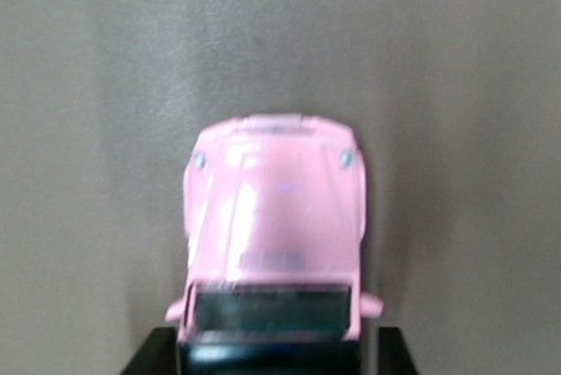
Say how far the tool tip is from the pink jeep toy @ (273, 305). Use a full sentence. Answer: The pink jeep toy @ (273, 305) is located 39 millimeters from the end effector's fingertips.
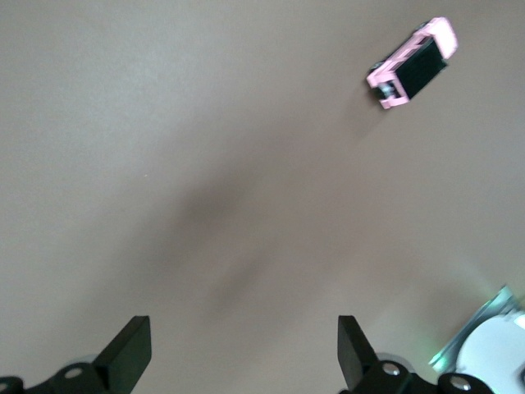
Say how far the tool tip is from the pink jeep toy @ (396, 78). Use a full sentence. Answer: The pink jeep toy @ (396, 78) is located 318 millimeters from the end effector's fingertips.
